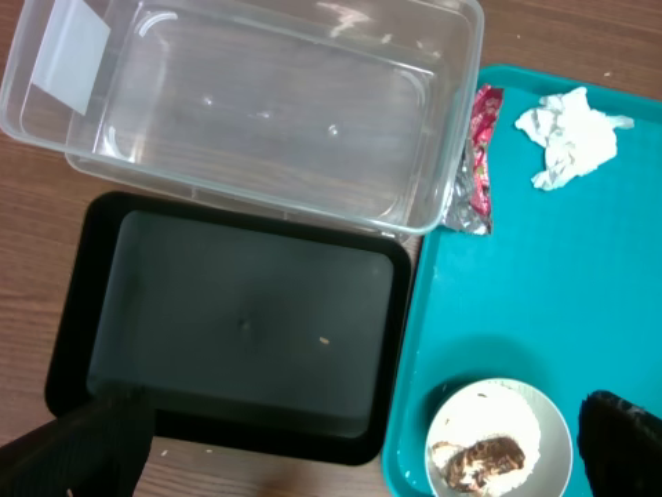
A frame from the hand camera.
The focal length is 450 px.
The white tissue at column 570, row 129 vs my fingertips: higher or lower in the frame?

higher

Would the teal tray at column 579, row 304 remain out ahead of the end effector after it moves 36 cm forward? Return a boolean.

false

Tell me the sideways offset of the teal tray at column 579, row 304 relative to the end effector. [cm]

right 19.9

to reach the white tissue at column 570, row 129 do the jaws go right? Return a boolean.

true

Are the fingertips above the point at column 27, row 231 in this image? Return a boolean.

false

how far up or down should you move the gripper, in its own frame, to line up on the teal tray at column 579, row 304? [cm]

down 15.8

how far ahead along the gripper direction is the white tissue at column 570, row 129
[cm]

33.9

